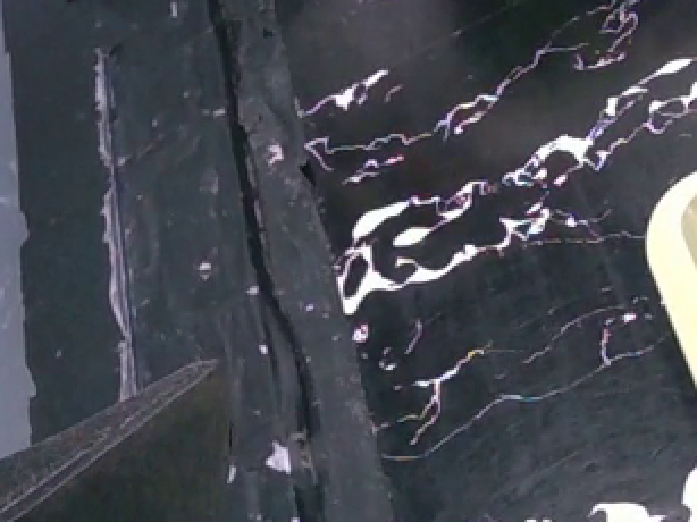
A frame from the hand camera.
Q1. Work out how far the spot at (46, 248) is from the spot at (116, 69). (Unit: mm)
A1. 97

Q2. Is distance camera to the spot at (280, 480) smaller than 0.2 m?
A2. No.

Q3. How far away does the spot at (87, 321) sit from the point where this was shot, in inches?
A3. 18.1

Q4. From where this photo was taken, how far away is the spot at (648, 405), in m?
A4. 0.317

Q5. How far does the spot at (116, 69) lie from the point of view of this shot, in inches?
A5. 20.4

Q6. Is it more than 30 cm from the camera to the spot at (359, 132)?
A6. Yes.

